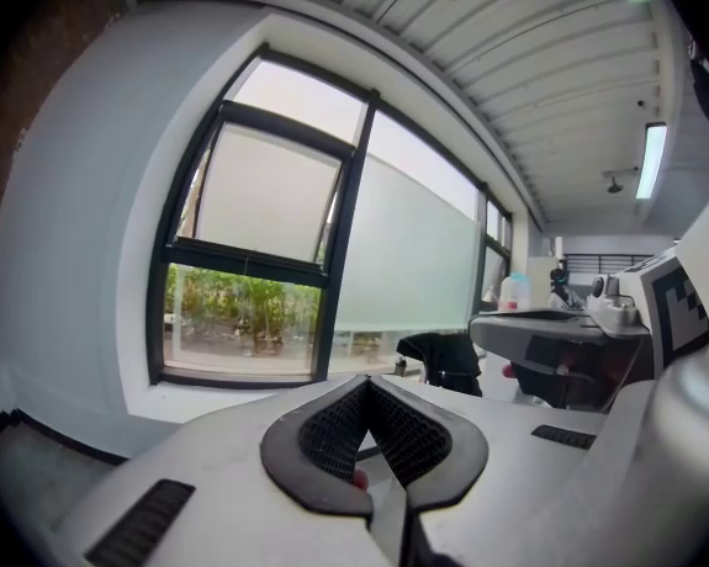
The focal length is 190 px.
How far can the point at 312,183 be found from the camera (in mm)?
1045

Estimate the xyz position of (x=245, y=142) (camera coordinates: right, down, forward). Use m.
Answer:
(-0.634, -0.816, 0.851)

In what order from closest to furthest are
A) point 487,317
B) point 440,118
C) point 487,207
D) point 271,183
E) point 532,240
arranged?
1. point 487,317
2. point 271,183
3. point 440,118
4. point 487,207
5. point 532,240

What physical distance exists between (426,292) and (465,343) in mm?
575

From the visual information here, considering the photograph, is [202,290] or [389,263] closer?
[202,290]

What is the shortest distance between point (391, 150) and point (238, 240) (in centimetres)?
122.8

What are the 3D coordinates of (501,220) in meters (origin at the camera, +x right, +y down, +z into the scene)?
(2.107, -0.928, 2.188)

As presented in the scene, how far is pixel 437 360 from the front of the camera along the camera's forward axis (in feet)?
2.99

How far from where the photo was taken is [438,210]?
148.9cm

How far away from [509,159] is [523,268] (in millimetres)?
1448

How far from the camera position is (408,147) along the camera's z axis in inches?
51.35

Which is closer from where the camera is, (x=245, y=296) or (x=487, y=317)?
(x=487, y=317)

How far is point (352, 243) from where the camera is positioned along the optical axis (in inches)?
44.86

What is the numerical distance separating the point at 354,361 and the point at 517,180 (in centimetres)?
257.2

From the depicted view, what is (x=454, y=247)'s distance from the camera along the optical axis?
5.321ft

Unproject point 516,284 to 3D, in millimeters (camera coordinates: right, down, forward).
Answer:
(1276, 3, 1192)

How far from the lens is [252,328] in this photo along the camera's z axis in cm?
95.3

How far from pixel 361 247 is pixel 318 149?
0.68 m

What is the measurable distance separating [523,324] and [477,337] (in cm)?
3.7

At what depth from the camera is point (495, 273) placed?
2.07m

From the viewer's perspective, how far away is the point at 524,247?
200.3 centimetres

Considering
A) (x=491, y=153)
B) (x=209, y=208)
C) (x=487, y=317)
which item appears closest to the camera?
(x=487, y=317)

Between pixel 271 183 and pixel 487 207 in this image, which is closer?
pixel 271 183
